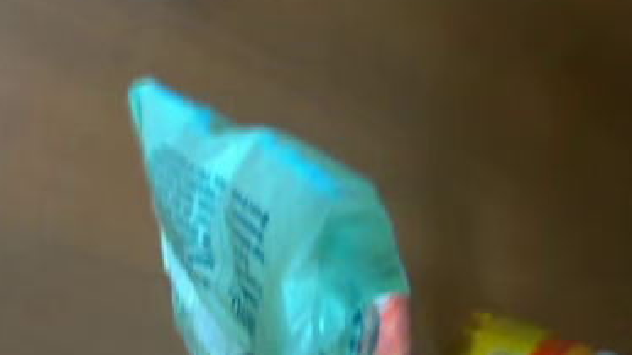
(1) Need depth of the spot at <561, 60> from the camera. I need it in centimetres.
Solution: Estimated at 49 cm.
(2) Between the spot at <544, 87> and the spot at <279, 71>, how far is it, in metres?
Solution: Around 0.24 m.
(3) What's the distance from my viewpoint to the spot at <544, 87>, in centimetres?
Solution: Estimated at 48 cm.
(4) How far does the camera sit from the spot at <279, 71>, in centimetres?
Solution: Maybe 39 cm.
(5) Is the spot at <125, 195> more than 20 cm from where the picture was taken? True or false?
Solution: true
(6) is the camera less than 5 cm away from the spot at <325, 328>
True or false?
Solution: false
